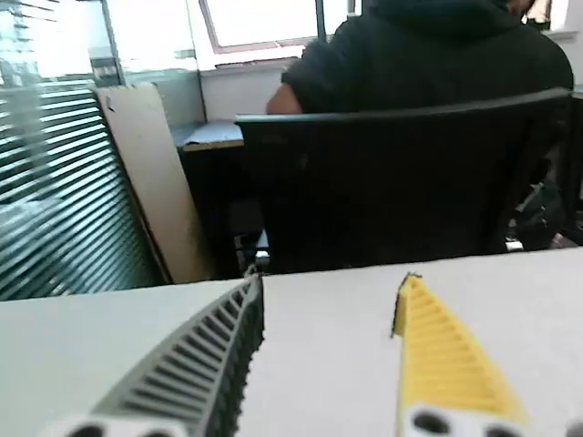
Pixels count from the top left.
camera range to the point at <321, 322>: 45cm
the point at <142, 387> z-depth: 9cm
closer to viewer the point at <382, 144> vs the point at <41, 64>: The point at <382, 144>
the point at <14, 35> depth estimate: 79cm
